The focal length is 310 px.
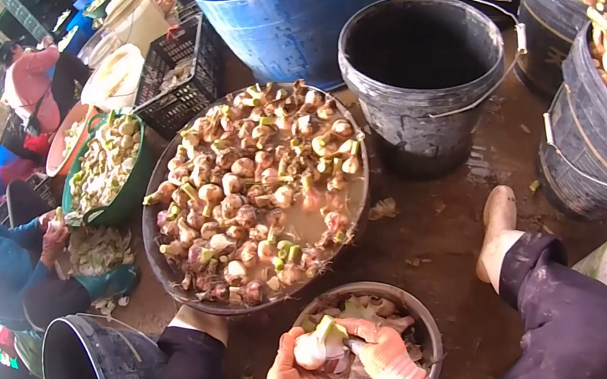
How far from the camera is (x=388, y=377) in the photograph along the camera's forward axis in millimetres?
339

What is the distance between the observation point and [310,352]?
0.400 metres

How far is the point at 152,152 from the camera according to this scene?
1.184 m

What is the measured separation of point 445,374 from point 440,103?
58.2 cm

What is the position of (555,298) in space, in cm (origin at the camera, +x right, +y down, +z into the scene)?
(31.2, 14.3, 27.2)

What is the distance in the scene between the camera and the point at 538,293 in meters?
0.305

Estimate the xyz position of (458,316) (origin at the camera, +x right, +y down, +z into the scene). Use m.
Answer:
(0.353, 0.300, 0.606)

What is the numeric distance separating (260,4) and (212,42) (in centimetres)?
61.8

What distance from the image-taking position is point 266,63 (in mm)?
873

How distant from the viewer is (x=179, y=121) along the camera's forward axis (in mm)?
1119

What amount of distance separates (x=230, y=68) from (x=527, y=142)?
118.6cm

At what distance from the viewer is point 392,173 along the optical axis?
31.87 inches

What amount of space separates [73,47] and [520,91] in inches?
134.06

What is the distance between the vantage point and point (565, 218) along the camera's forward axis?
58.9cm

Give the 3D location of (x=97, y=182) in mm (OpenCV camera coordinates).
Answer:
(-888, -21, 1107)

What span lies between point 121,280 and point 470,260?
3.650 feet

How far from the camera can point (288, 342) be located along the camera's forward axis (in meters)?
0.422
